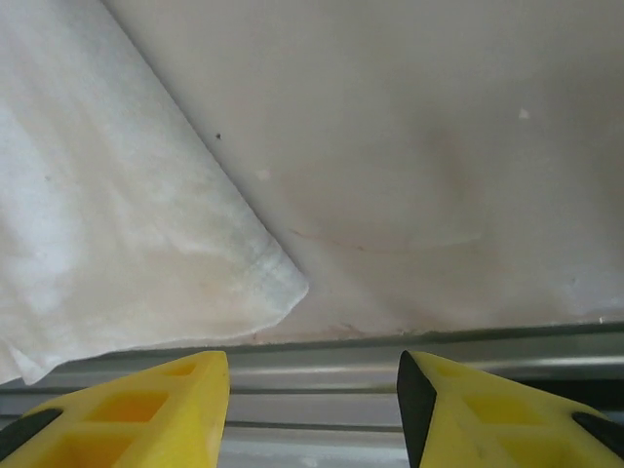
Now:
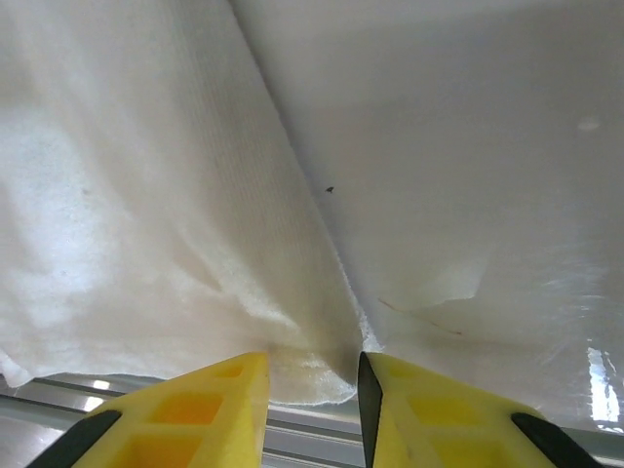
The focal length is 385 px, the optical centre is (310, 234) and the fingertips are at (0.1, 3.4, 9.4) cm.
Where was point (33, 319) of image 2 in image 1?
[32, 307]
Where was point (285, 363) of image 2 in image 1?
[226, 296]
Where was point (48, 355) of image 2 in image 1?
[50, 343]
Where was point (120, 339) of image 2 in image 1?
[102, 313]
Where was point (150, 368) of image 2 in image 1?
[131, 336]
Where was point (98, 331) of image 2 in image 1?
[81, 309]
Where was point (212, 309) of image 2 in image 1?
[160, 261]
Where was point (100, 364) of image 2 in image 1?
[93, 342]
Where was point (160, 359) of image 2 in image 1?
[136, 324]
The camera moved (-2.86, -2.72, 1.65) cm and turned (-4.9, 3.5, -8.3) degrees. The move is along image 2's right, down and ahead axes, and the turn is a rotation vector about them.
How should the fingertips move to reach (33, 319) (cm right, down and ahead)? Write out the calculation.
Same point in image 1: (32, 307)
Lens distortion: small
With the camera's turn undone = (32, 307) rotated by (4.9, -3.5, 8.3) degrees = (-9, 232)
Shift in y = 232 − 319 = -87 px
Pixels from centre = 232 − 234 = -2 px
Depth = (focal length × move down − pixels from centre × move ahead) / shift = (385 × (-2.72) − (-2) × 1.65) / (-87) = (-1047.2 − (-3.3)) / (-87) = -1043.9 / (-87) = 12.0 cm
Right of the camera = (x − centre x) × depth / focal length = (33 − 310) × 12.0 / 385 = -8.6 cm
Down from the camera = (y − centre y) × depth / focal length = (319 − 234) × 12.0 / 385 = 2.6 cm
From the fingertips = (right, down, depth) − fingertips = (-8.6, 2.6, 12.0) − (0.1, 3.4, 9.4) = (-8.7, -0.8, 2.6) cm
Between the fingers? no
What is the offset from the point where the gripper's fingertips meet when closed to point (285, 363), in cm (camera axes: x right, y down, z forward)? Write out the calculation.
Same point in image 1: (226, 296)
Lens distortion: small
With the camera's turn undone = (226, 296) rotated by (4.9, -3.5, 8.3) degrees = (196, 249)
Shift in y = 249 − 363 = -114 px
Pixels from centre = 249 − 234 = 15 px
Depth = (focal length × move down − pixels from centre × move ahead) / shift = (385 × (-2.72) − 15 × 1.65) / (-114) = (-1047.2 − 24.75) / (-114) = -1071.95 / (-114) = 9.4 cm
Right of the camera = (x − centre x) × depth / focal length = (285 − 310) × 9.4 / 385 = -0.6 cm
Down from the camera = (y − centre y) × depth / focal length = (363 − 234) × 9.4 / 385 = 3.1 cm
From the fingertips = (right, down, depth) − fingertips = (-0.6, 3.1, 9.4) − (0.1, 3.4, 9.4) = (-0.7, -0.3, 0.0) cm
Between the fingers? yes
